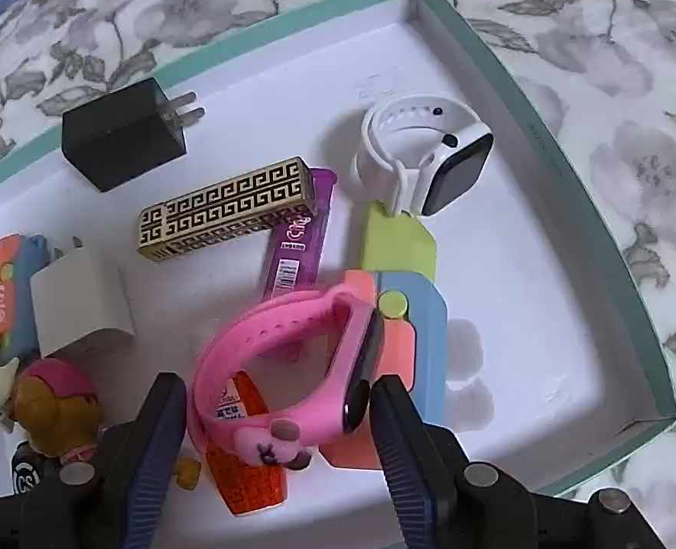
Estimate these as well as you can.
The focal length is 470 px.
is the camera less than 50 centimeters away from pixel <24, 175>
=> yep
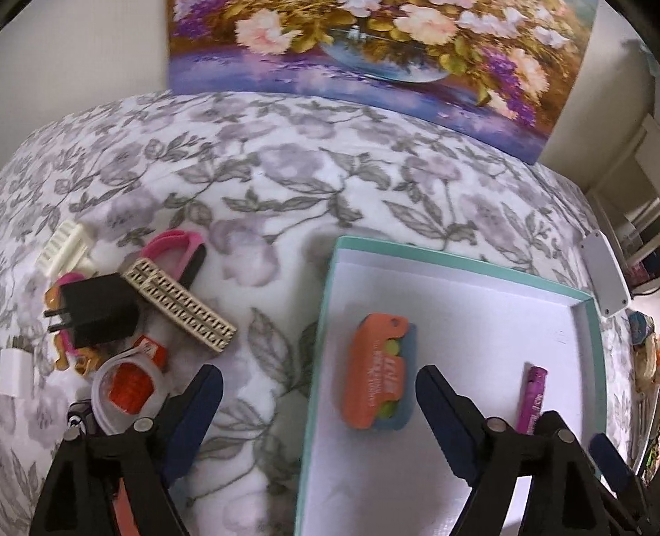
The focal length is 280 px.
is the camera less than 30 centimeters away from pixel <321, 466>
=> yep
